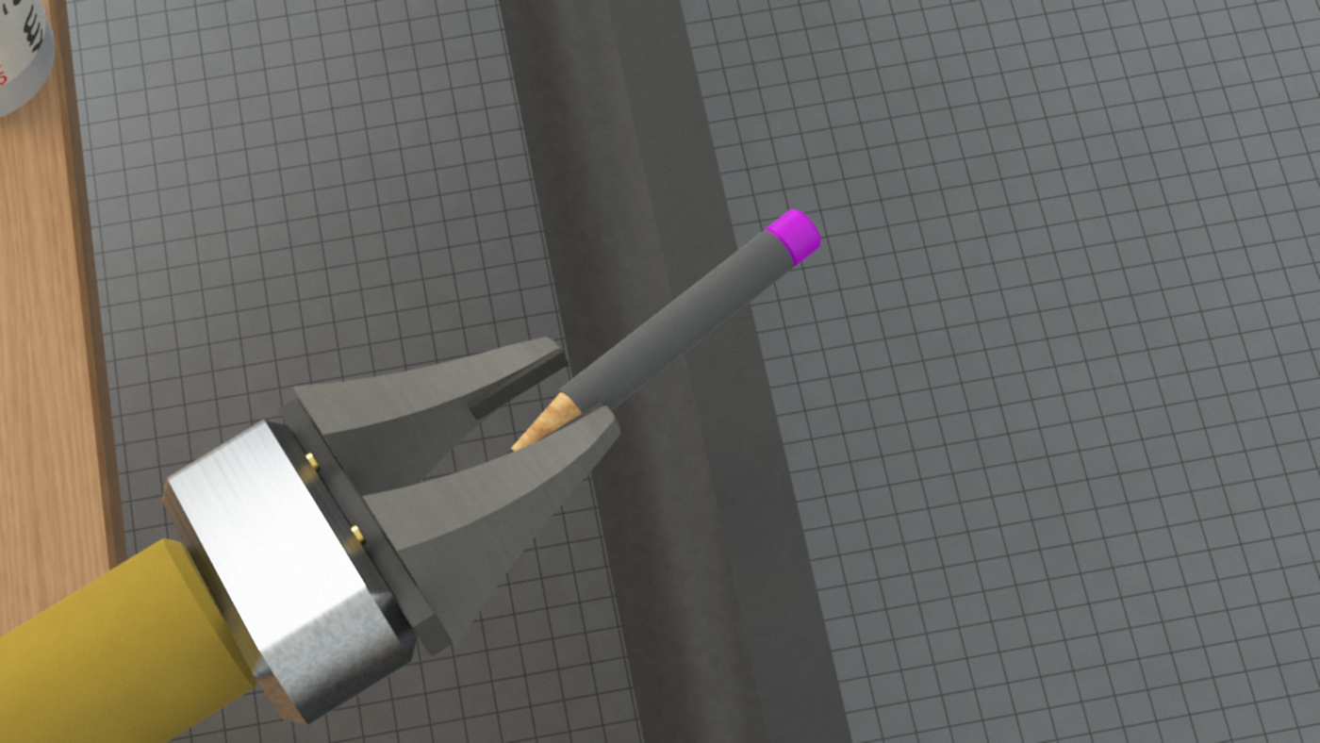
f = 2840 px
Q1. Depth reading at the marker at (682, 322)?
1) 361 millimetres 2) 1277 millimetres 3) 192 millimetres 4) 679 millimetres
A1. 4)

Q2. what depth is the spot at pixel (1058, 596) at
1) 1476 millimetres 2) 2769 millimetres
A2. 1)

Q3. Next: the spot at pixel (995, 536) or the spot at pixel (4, 727), which is closer to the camera?
1) the spot at pixel (4, 727) 2) the spot at pixel (995, 536)
A3. 1)

Q4. How far away from the viewer does the spot at pixel (410, 439) sit?
1) 452 millimetres 2) 298 millimetres 3) 687 millimetres
A4. 3)

